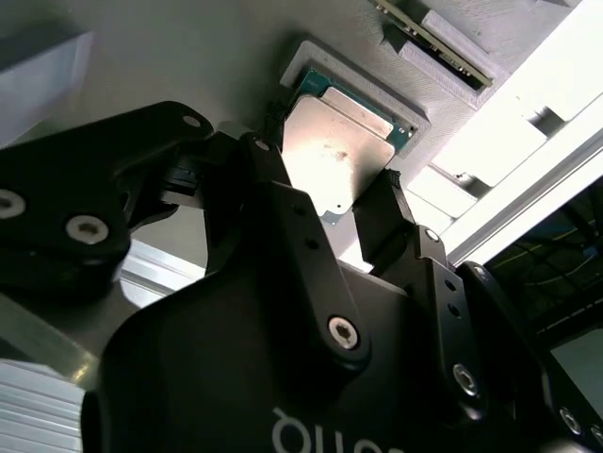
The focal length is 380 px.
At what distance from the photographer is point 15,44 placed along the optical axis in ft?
0.376

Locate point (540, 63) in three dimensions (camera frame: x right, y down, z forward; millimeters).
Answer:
(94, -63, 144)

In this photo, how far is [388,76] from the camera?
141 millimetres

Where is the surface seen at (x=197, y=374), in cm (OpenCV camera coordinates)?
(-1.6, 2.3, 5.8)

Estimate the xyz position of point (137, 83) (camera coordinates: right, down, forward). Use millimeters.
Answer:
(-64, -56, 147)

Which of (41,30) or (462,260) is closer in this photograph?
(41,30)

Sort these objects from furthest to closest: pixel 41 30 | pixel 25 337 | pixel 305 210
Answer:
pixel 41 30 → pixel 305 210 → pixel 25 337

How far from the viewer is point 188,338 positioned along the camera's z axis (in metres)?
0.062

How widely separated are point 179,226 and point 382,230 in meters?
0.105

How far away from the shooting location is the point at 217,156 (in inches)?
4.32

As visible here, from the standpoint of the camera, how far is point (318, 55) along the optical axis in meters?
0.127

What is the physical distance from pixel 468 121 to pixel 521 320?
0.089 metres

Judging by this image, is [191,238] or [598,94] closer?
[598,94]

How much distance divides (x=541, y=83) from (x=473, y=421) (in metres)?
0.139

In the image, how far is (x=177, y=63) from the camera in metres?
0.142

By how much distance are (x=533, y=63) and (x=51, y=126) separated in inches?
7.89

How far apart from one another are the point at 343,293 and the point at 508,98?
0.420ft

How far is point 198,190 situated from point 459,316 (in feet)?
0.257

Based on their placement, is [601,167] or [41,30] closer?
[41,30]

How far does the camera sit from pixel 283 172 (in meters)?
0.106

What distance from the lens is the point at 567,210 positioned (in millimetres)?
954

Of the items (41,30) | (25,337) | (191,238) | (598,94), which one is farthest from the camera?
(191,238)

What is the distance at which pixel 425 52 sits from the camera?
0.115 m
